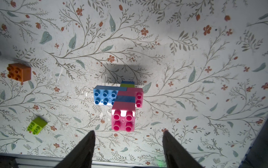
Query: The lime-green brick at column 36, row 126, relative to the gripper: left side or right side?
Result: left
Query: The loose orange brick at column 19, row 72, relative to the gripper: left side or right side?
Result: left
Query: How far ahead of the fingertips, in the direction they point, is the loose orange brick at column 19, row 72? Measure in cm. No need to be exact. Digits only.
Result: 13
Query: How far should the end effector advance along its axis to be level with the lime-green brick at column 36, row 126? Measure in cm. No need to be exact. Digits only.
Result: 11
